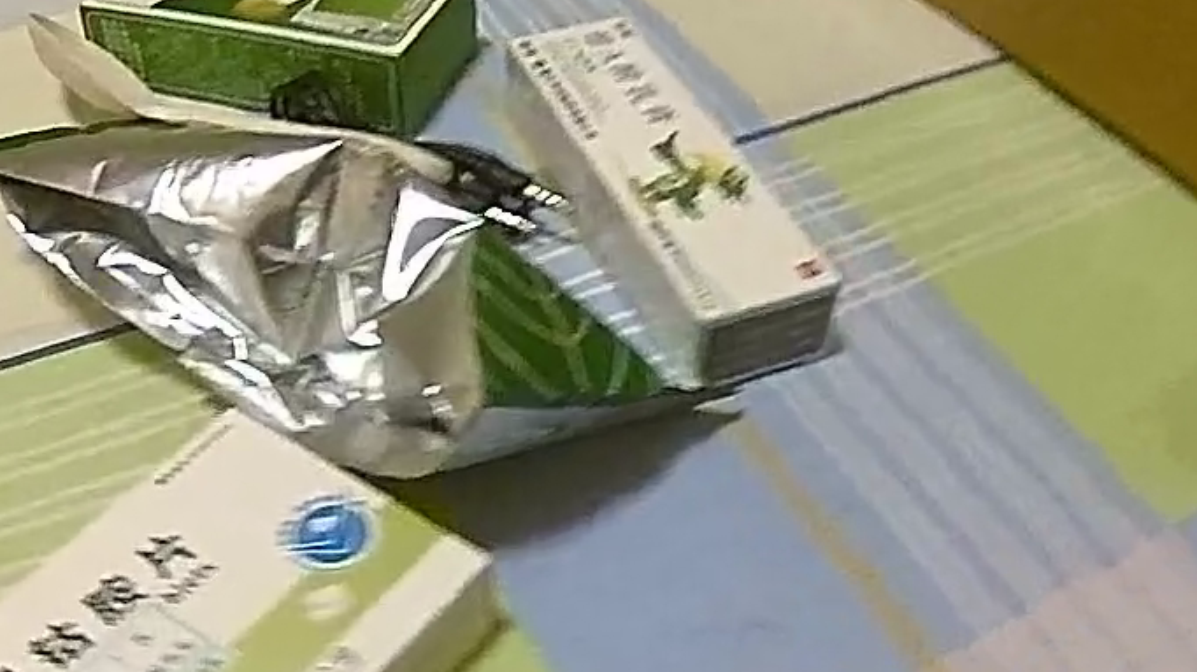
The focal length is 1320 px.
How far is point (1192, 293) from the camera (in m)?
0.324
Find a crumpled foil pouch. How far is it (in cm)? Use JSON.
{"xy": [332, 278], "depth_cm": 29.5}
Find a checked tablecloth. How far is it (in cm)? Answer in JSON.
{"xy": [876, 541], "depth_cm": 27.5}
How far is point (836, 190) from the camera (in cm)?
36.2
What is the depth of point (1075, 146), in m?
0.372
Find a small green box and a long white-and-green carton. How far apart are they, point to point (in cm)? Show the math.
Small green box: pixel (288, 32), depth ≈ 37.7 cm
Long white-and-green carton: pixel (683, 190), depth ≈ 32.3 cm
Difference in the image plane ≈ 11.9 cm
Depth difference = 37.7 - 32.3 = 5.4 cm
Total distance = √(difference in the image plane² + depth difference²) = √(11.9² + 5.4²) = 13.1 cm
